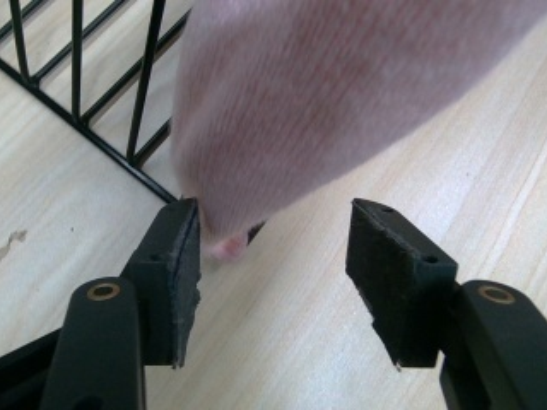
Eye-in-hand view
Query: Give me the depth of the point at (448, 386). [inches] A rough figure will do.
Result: 3 inches
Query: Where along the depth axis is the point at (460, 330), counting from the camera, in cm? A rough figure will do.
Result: 7 centimetres
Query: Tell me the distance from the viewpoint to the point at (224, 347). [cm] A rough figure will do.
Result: 16 centimetres
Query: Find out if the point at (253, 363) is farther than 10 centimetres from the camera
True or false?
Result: True
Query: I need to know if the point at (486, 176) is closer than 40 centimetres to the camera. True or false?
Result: True
